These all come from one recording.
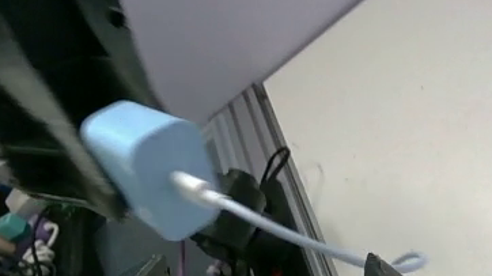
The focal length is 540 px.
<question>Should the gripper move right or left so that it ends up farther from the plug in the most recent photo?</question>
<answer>Right</answer>
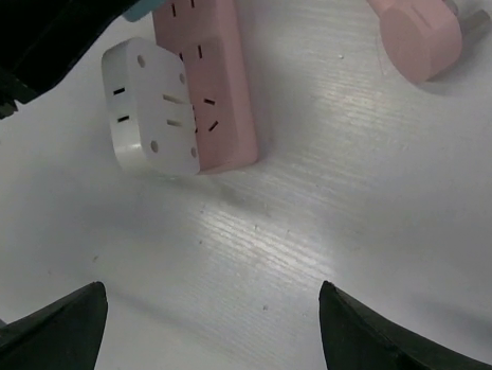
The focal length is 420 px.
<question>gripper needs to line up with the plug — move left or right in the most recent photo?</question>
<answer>Right</answer>
